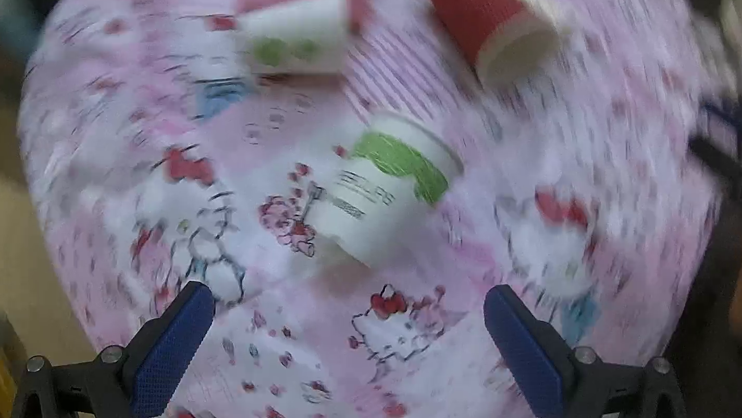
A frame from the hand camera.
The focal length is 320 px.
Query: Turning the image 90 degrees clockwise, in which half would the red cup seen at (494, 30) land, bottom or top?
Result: bottom
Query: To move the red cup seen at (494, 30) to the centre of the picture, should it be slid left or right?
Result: left
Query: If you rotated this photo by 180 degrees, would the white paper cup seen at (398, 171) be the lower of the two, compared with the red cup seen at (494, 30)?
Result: no
